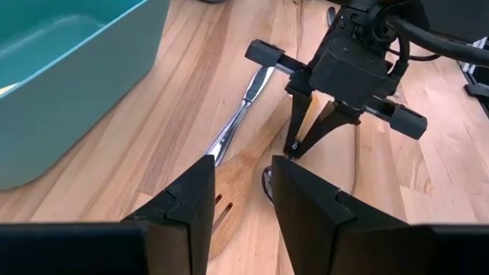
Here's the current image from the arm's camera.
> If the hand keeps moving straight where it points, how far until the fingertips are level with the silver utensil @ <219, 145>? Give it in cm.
17.8 cm
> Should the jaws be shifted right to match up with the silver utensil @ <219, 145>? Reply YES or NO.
NO
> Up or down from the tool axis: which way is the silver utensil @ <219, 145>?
down
